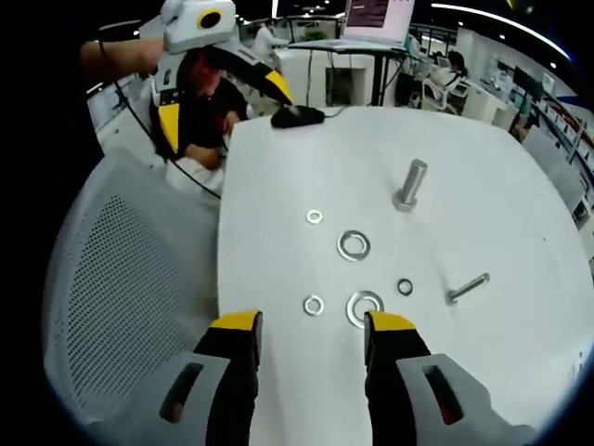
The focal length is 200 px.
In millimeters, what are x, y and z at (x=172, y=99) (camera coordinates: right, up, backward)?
(-120, 116, -121)

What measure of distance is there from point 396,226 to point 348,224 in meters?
0.058

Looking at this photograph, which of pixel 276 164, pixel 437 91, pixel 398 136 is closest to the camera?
pixel 276 164

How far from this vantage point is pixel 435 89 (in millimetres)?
1278

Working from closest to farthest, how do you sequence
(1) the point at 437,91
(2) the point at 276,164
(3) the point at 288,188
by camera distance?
(3) the point at 288,188
(2) the point at 276,164
(1) the point at 437,91

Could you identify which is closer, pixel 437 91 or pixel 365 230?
pixel 365 230

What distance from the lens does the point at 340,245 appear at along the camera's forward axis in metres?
0.202

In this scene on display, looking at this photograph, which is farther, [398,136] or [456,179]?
[398,136]

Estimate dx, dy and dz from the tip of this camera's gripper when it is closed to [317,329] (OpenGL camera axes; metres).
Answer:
(0.008, -0.028, -0.031)

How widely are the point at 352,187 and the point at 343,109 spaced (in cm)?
27.9

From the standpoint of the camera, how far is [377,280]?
177mm

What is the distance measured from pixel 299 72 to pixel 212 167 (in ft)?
4.450

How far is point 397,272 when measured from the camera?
0.589 ft

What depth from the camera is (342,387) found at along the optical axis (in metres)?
0.123

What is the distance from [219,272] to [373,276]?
0.159m

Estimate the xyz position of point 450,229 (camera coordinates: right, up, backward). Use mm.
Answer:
(189, -2, -203)

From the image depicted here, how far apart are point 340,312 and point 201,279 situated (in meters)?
0.151

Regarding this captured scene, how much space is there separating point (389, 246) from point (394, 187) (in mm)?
98

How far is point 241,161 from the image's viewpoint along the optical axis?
30.2 cm

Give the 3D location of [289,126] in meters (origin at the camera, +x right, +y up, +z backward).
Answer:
(-0.030, 0.199, -0.354)

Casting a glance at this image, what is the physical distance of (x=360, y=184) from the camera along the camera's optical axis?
25.4cm

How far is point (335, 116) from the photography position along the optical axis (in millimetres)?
381

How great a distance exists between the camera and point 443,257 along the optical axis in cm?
18.3

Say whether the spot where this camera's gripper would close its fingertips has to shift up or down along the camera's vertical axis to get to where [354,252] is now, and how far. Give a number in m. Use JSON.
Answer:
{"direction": "up", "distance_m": 0.036}

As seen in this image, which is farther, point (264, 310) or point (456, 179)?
point (456, 179)

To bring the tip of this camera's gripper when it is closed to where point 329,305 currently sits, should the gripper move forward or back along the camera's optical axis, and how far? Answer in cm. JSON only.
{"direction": "forward", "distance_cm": 4.3}

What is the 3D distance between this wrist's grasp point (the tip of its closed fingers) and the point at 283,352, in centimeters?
5.5
